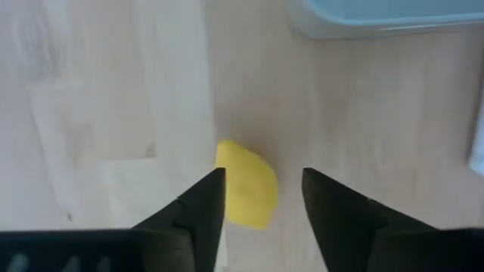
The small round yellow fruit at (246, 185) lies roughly 5 centimetres from the fingertips.
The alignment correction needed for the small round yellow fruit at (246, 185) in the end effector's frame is 1 centimetre left and 3 centimetres down.
